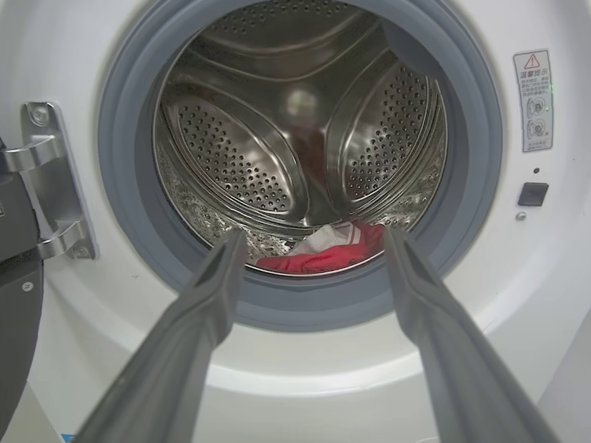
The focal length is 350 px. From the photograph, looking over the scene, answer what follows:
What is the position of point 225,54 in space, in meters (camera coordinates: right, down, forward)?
(-0.120, -0.285, 0.606)

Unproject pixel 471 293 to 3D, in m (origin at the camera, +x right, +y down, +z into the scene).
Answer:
(0.184, 0.076, 0.357)

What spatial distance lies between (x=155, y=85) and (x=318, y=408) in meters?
0.38

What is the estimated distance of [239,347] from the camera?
0.40m

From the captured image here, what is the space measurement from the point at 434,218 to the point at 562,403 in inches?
22.46

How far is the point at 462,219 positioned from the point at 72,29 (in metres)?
0.35

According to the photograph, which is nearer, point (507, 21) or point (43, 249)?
point (507, 21)

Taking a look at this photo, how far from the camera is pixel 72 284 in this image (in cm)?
35.1

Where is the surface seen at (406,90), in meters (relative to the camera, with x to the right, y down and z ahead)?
(0.202, -0.241, 0.630)

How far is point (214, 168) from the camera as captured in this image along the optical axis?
71.5cm

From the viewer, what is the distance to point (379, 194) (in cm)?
71.5

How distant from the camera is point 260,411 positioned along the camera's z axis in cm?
42.2

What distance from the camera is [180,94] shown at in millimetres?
658

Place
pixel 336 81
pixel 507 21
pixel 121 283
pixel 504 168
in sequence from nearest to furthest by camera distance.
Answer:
1. pixel 507 21
2. pixel 504 168
3. pixel 121 283
4. pixel 336 81

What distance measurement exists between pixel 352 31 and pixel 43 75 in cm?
45.9

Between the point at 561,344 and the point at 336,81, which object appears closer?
the point at 561,344

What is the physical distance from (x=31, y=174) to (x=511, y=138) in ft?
1.31

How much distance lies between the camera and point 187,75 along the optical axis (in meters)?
0.63

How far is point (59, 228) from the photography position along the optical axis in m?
0.32

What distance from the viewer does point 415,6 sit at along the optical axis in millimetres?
235

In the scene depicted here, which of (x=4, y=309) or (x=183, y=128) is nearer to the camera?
(x=4, y=309)

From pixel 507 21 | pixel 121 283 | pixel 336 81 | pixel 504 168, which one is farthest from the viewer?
pixel 336 81

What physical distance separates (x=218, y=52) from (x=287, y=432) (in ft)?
1.94
